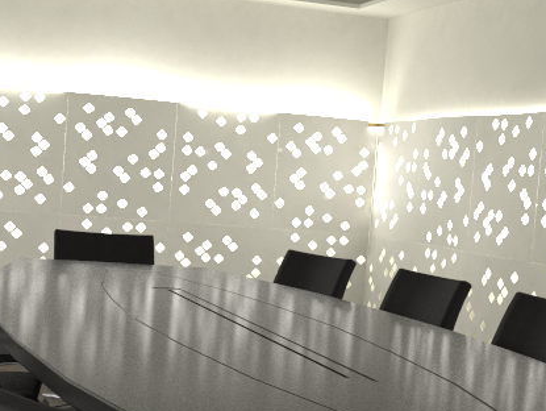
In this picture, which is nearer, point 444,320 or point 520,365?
point 520,365

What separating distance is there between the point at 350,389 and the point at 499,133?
3.55 metres

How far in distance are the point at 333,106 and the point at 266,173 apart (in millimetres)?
612

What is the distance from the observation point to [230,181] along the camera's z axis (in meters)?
6.48

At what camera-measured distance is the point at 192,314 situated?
3017mm

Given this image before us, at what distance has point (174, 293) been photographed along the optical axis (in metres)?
3.57

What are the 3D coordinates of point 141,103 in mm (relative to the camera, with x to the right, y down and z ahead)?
(-710, -549, 6288)

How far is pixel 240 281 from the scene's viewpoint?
13.5ft

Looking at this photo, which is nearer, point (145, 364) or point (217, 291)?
point (145, 364)

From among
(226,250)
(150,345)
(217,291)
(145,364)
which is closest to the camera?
(145,364)

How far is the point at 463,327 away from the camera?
5.60 meters

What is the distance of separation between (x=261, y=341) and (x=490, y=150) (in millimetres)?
3121

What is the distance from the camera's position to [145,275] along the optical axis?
403cm

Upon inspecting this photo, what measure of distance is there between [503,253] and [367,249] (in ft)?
5.18

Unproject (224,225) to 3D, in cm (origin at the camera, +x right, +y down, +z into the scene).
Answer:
(-27, 11, 646)

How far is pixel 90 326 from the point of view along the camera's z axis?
8.61ft

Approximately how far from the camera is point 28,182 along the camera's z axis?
6275mm

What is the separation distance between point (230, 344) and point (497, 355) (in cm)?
64

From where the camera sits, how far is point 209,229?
644cm

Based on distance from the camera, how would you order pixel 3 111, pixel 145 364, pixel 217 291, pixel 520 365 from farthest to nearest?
pixel 3 111 > pixel 217 291 > pixel 520 365 > pixel 145 364

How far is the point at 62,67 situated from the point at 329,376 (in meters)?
4.42

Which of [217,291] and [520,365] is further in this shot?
[217,291]

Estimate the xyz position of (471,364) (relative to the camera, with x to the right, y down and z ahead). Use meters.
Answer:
(0.43, 0.34, 2.52)
